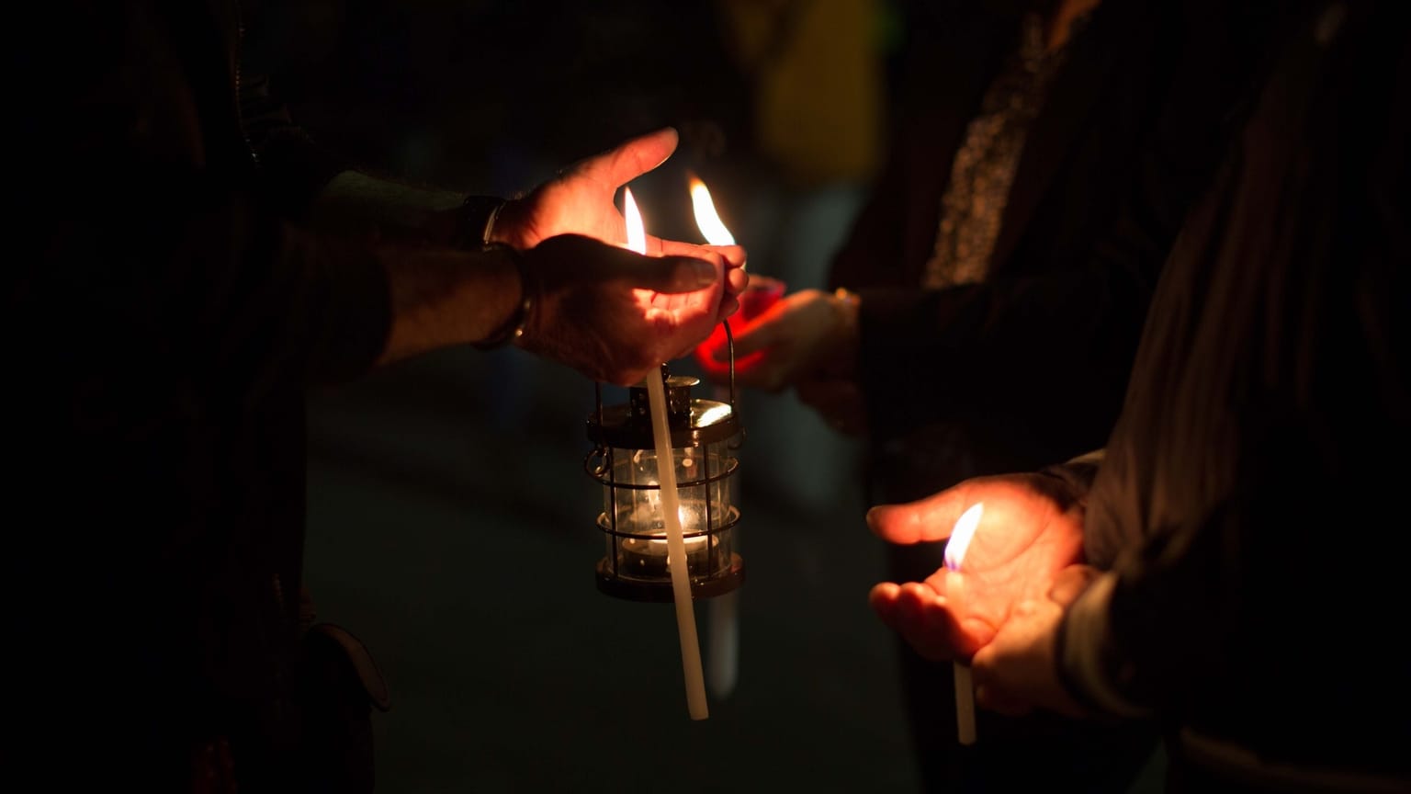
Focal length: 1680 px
> Checking: how far is the lit candle located at (669, 502) from my camera right now?
112.3 centimetres.
> Any idea how far the lit candle located at (669, 502) is from the spot at pixel (256, 616)?
Roughly 29.6 centimetres.
> Depth estimate for the lantern lid located at (678, 418), please.
Looks like 118.2 centimetres.
